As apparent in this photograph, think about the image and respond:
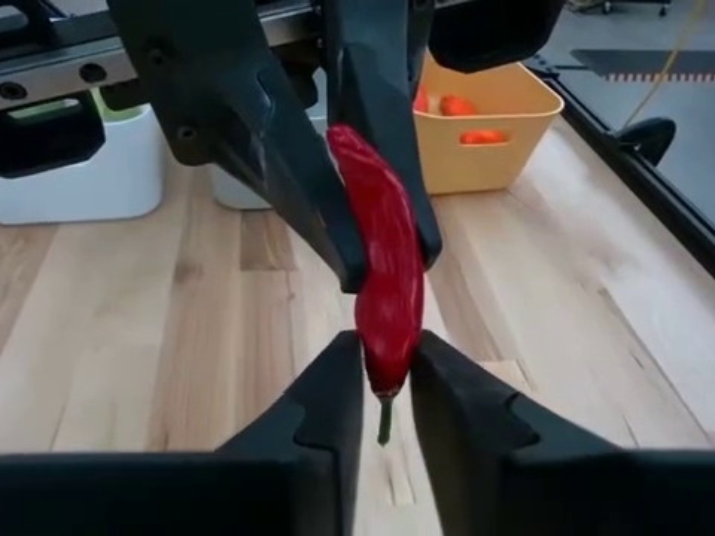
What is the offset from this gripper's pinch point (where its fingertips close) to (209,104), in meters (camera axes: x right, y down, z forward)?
(-0.045, -0.061, 0.013)

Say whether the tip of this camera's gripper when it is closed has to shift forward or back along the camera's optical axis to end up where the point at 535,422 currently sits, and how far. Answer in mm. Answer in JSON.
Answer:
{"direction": "back", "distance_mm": 44}

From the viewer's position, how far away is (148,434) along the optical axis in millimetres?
239

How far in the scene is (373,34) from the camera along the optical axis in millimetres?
108

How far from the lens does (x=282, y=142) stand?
99 mm

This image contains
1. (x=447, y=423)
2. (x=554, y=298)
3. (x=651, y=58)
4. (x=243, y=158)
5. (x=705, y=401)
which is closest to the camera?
(x=447, y=423)

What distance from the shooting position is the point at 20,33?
118 millimetres

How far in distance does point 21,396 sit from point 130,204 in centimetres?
15.4

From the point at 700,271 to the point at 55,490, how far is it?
45.0 cm

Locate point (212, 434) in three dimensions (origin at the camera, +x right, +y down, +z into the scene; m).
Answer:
(-0.075, 0.085, 0.243)

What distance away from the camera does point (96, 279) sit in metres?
0.310

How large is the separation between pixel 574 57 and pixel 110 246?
3.790m

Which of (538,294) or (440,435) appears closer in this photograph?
(440,435)

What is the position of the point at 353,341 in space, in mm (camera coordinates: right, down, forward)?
(-1, 15, 96)

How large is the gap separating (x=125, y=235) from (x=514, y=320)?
10.99 inches

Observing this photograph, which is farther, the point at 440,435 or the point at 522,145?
the point at 522,145

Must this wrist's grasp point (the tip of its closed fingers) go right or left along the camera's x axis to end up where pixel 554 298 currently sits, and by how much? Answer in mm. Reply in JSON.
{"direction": "right", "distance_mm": 131}

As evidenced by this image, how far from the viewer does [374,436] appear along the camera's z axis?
0.830 ft

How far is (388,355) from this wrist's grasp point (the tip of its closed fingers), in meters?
0.013

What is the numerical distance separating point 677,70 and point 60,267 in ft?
13.698

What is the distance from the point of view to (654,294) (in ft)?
1.168

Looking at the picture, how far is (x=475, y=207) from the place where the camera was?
0.413 meters

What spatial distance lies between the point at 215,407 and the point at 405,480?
0.348ft

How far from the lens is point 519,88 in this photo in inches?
17.26

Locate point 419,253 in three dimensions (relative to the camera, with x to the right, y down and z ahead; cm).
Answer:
(1.2, -0.3, 9.6)

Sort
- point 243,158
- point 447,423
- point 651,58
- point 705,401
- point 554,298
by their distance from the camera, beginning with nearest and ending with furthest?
point 447,423 < point 243,158 < point 705,401 < point 554,298 < point 651,58

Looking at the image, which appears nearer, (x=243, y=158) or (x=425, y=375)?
(x=425, y=375)
